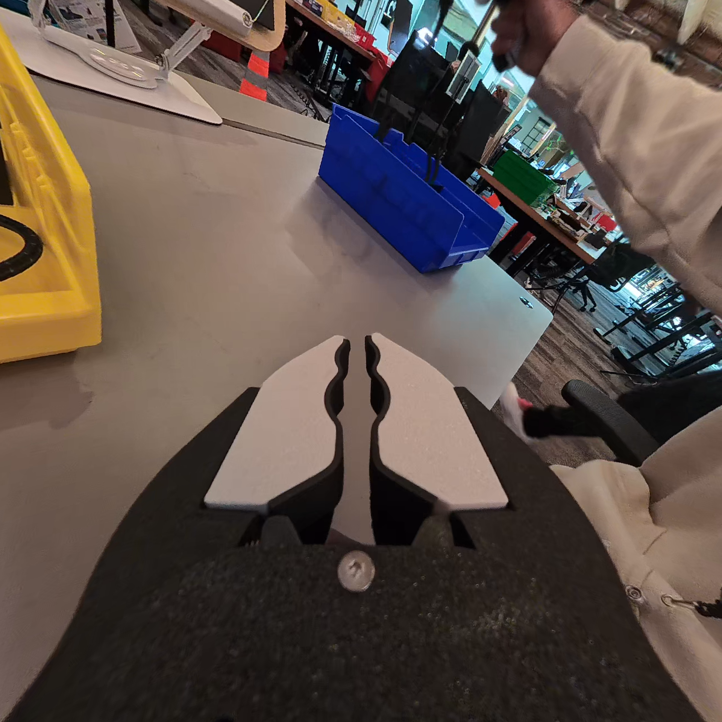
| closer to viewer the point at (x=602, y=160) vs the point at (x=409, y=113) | point at (x=602, y=160) |
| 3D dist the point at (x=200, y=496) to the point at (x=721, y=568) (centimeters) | 33.3 |
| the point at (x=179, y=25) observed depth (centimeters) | 327.3 |
